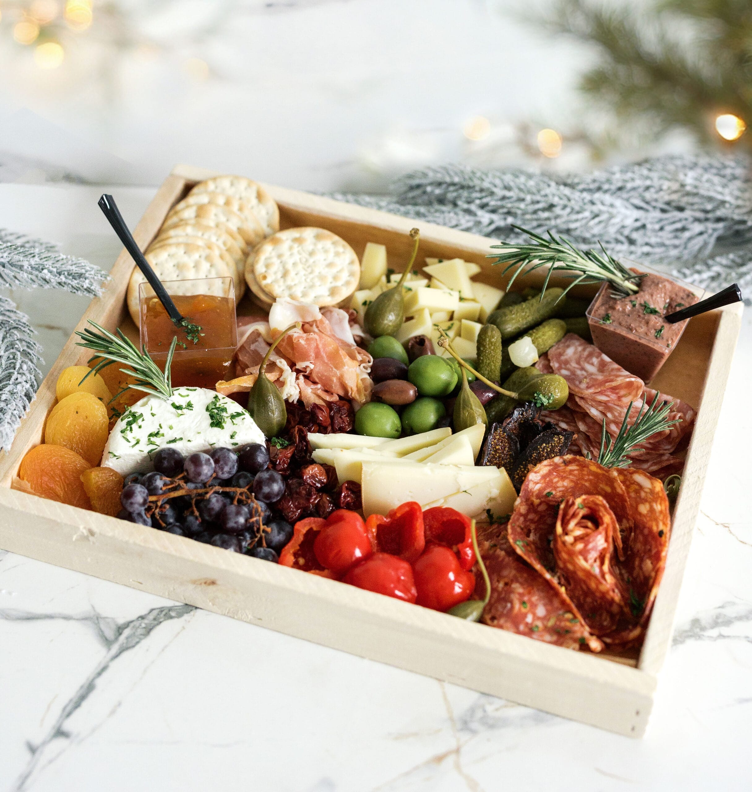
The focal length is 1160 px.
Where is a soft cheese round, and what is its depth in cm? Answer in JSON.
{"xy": [177, 428], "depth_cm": 57.3}
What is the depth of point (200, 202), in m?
0.69
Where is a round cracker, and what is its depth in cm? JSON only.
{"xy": [306, 266], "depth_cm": 66.5}
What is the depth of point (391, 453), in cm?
58.8
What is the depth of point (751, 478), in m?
0.62
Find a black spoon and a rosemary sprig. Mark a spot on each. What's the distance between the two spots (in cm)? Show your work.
Black spoon: at (138, 255), depth ~ 60.4 cm
Rosemary sprig: at (564, 262), depth ~ 62.7 cm
Difference across the image ~ 22.6 cm
Depth difference = 62.7 - 60.4 = 2.3 cm
Total distance = sqrt(difference across the image**2 + depth difference**2) = sqrt(22.6**2 + 2.3**2) = 22.7 cm
